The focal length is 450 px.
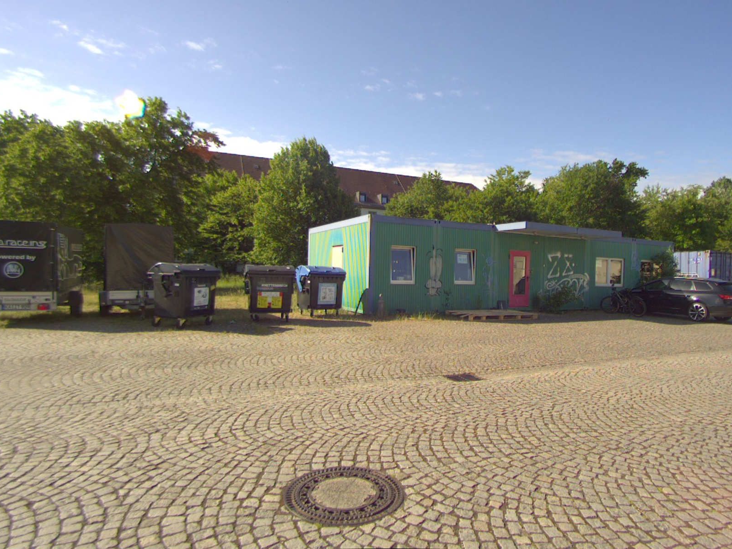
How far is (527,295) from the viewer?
16606 millimetres

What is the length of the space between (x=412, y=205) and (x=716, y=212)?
49.0 m

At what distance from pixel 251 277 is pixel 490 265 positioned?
27.6ft

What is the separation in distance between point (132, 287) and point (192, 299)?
7.92 feet

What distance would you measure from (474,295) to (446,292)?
1150 mm

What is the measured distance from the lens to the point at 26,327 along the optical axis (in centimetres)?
937

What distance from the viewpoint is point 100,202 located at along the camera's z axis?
2666cm

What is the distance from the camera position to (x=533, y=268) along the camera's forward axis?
1674cm

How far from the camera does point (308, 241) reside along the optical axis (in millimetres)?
18806

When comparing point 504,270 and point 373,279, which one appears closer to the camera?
point 373,279

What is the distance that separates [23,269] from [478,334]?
34.7 feet

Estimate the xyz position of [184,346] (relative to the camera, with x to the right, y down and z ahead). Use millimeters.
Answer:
(-3009, 1151, 7702)

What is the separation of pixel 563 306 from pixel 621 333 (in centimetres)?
633

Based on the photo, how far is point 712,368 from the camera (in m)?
6.70

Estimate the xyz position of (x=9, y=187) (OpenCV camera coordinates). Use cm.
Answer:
(-2020, -473, 2698)

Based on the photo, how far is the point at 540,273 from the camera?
16.9 m

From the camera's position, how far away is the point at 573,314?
14.0m

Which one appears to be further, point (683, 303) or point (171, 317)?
point (683, 303)

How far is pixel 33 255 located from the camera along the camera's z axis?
11080 millimetres

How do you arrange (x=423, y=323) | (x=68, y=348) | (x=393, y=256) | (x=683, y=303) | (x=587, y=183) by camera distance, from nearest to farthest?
(x=68, y=348) < (x=423, y=323) < (x=683, y=303) < (x=393, y=256) < (x=587, y=183)

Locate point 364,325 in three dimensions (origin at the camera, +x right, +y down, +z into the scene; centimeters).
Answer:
(-1, 116, 1061)

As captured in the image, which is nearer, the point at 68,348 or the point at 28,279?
the point at 68,348

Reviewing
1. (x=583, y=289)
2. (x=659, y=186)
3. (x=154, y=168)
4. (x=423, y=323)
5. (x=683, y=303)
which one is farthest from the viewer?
(x=659, y=186)
